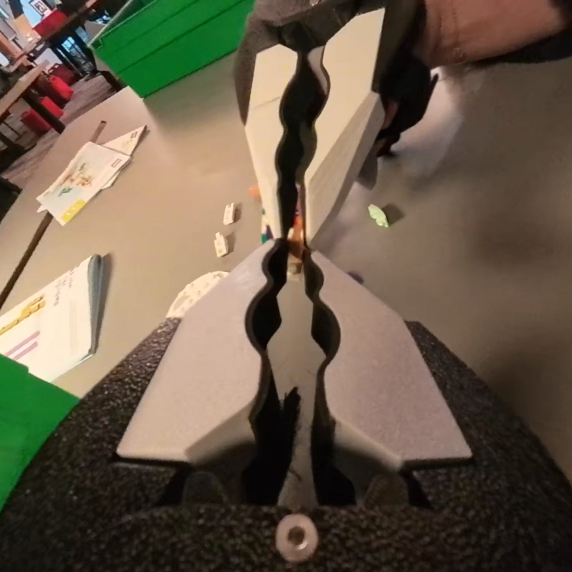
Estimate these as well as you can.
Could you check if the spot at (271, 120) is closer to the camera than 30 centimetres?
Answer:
Yes
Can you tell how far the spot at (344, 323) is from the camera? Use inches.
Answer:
Approx. 3.7 inches
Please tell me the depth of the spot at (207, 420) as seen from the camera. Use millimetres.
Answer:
Approx. 70 millimetres
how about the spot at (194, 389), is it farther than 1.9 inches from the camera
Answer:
Yes
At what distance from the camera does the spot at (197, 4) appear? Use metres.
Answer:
Approx. 0.504 metres
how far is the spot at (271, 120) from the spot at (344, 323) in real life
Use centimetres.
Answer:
Approx. 11.0 centimetres
